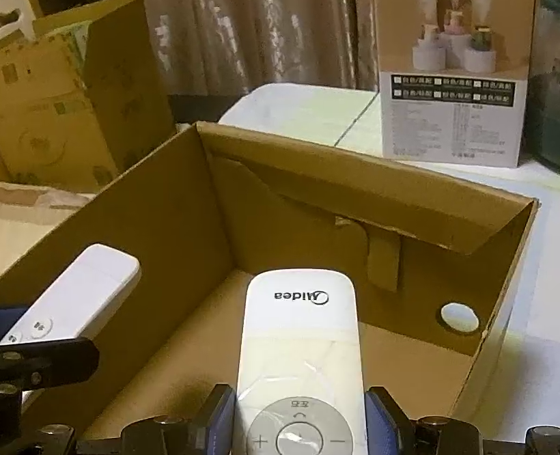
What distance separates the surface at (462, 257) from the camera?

Close to 25.3 cm.

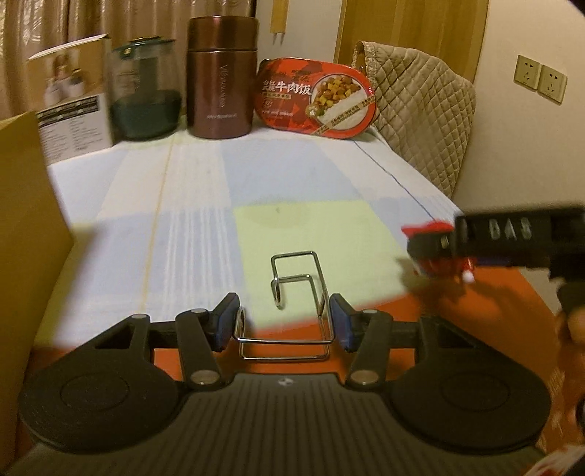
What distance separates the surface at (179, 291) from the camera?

Close to 18.2 cm.

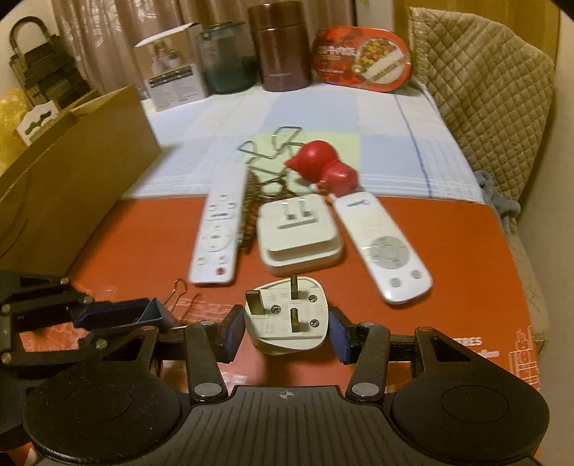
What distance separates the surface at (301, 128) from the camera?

Close to 36.3 cm.

